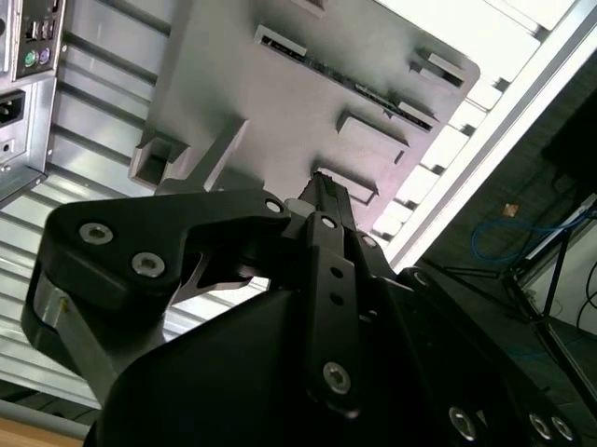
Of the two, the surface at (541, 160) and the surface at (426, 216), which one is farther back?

The surface at (541, 160), I'd say.

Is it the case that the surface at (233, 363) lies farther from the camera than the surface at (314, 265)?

no

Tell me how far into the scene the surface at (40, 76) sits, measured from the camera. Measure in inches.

10.5 inches.

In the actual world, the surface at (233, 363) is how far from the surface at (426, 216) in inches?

About 12.0 inches.

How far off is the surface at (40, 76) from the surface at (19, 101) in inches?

Roughly 1.1 inches in a straight line.

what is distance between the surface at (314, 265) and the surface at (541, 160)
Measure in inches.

I get 51.3 inches.

